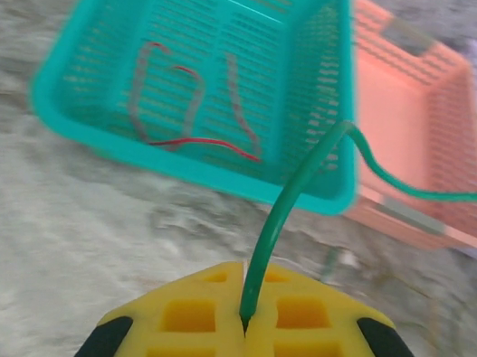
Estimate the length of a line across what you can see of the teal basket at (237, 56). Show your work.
Actual size ≈ 25.8 cm
Edges: (76, 8), (353, 91)
Apparent size = √((353 − 76)² + (91 − 8)²) = 289 px
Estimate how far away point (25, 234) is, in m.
0.288
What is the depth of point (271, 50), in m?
0.482
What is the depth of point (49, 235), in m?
0.294
